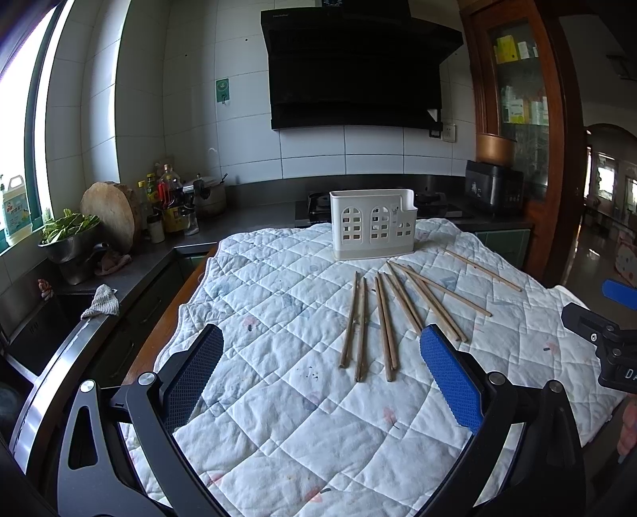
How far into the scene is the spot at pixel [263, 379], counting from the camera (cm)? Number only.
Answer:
26.4
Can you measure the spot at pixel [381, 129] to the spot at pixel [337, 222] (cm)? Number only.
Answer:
91.4
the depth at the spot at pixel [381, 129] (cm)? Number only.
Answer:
114.1
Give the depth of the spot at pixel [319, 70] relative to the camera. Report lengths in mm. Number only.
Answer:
909
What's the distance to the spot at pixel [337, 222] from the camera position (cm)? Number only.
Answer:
50.8
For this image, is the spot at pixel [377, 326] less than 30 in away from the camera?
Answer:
yes
